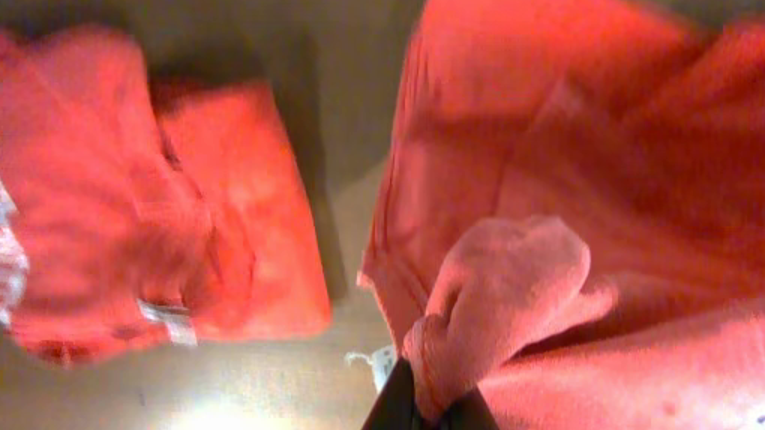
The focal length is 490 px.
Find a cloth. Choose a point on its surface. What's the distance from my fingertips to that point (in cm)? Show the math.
Where the fingertips would meet: at (431, 381), depth ≈ 9.5 cm
Cloth: at (129, 261), depth ≈ 32.0 cm
Ahead = object depth − fingertip depth = 32.0 − 9.5 = 22.5 cm
Right of the fingertips ≈ -20.2 cm
Down from the fingertips ≈ 0.1 cm
Straight-line distance = √(ahead² + right² + down²) = √(22.5² + (-20.2)² + 0.1²) = 30.2 cm
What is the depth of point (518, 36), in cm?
32.2
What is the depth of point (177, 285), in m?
0.318
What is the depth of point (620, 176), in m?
0.319
